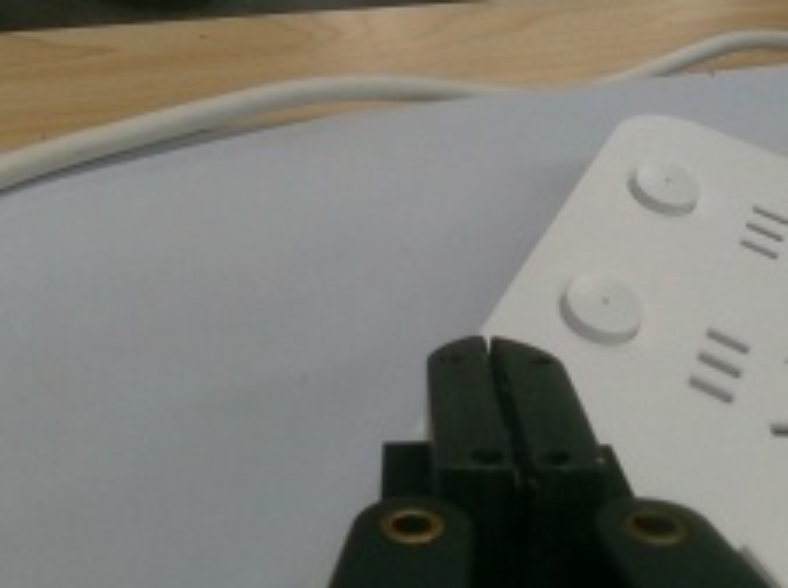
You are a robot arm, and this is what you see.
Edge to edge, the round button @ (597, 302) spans 14 mm.
